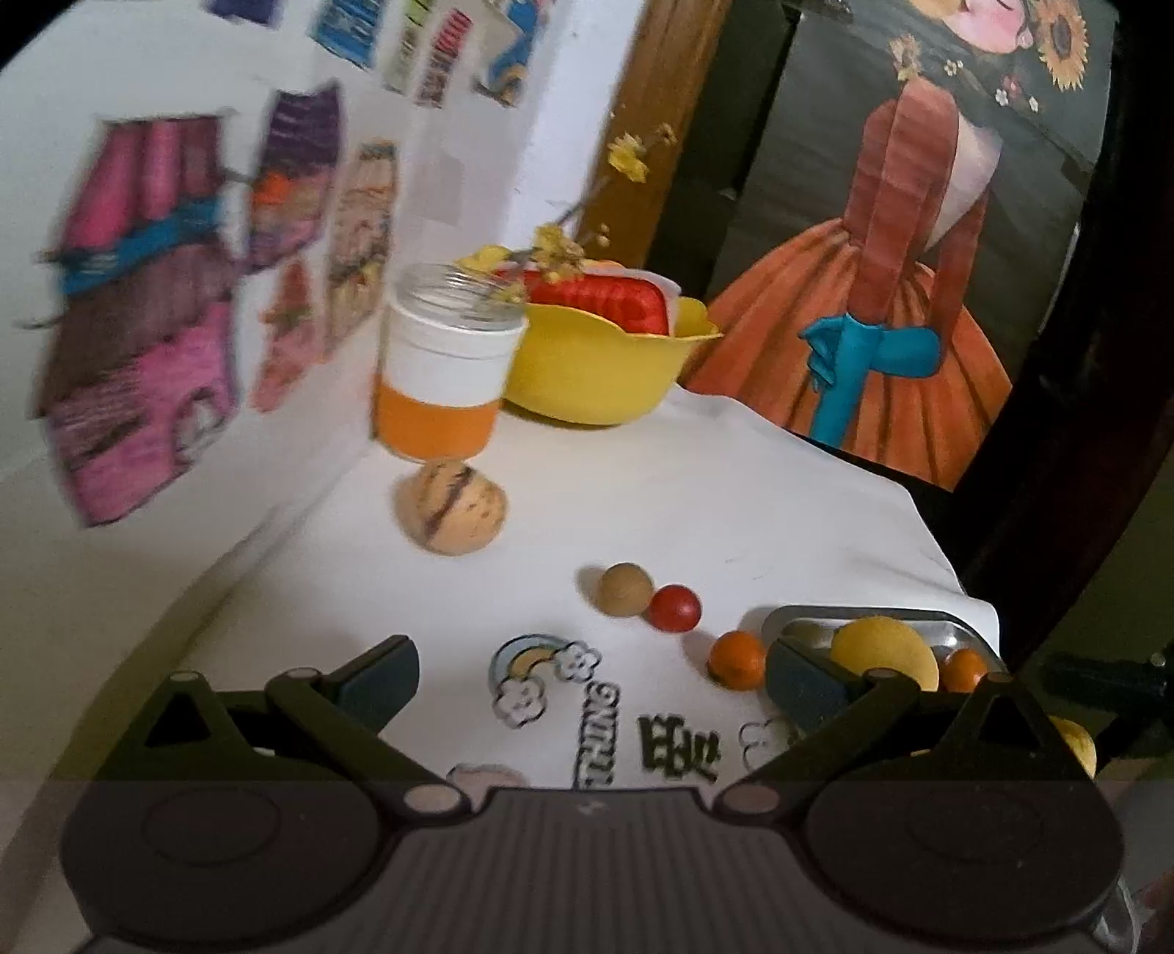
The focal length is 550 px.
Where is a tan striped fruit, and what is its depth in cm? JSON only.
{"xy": [453, 506], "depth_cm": 24.1}
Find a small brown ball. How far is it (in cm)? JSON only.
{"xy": [624, 588], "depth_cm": 25.7}
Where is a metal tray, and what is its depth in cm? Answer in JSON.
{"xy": [808, 619], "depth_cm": 28.5}
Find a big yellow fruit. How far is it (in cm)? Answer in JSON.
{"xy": [884, 650], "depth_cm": 22.2}
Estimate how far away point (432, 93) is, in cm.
22.1
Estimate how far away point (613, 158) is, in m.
0.301
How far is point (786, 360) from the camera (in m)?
0.771
